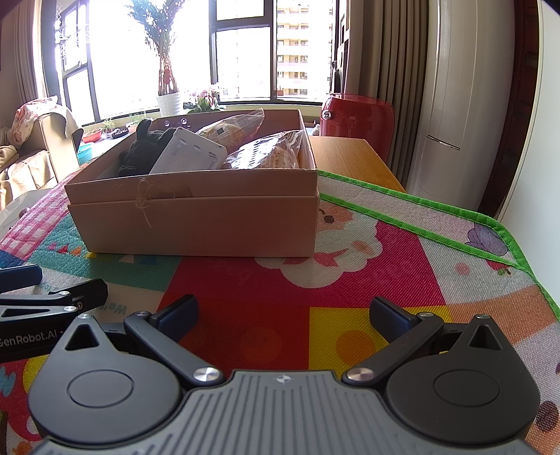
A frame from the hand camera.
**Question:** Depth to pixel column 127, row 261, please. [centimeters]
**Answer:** 18.0 centimeters.

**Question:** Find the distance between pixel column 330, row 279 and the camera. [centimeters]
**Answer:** 17.1 centimeters.

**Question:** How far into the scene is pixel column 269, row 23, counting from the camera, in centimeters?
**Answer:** 200.9 centimeters.

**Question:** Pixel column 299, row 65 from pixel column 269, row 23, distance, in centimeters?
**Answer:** 57.9 centimeters.

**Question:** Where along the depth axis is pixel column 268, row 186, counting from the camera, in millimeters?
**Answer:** 133 millimeters.

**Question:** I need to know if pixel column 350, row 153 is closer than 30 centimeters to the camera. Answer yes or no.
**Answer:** No.

